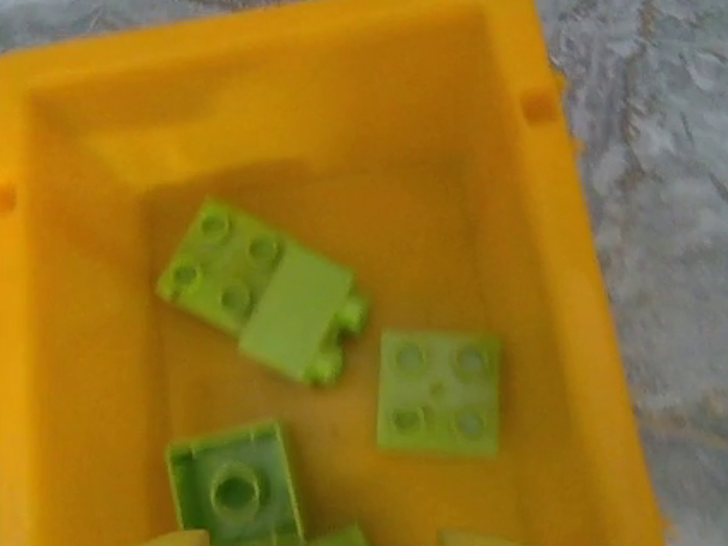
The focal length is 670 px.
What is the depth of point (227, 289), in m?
0.187
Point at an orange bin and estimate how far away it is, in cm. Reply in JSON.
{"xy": [385, 122], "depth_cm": 18.0}
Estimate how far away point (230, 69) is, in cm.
14.9
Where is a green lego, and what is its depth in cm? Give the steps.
Location: (438, 378)
Edges: (436, 453), (442, 333)
Span in pixels = sqrt((442 - 436)**2 + (453 - 333)**2) = 120 px
Physical span ~ 3.2 cm
Depth = focal length * physical span / span in pixels = 670 * 3.2 / 120 = 17.9 cm
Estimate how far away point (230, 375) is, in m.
0.204
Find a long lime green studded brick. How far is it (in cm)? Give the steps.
Location: (239, 275)
Edges: (179, 246), (342, 338)
Span in pixels = sqrt((342 - 179)**2 + (338 - 246)**2) = 187 px
Physical span ~ 5.5 cm
Depth = focal length * physical span / span in pixels = 670 * 5.5 / 187 = 19.7 cm
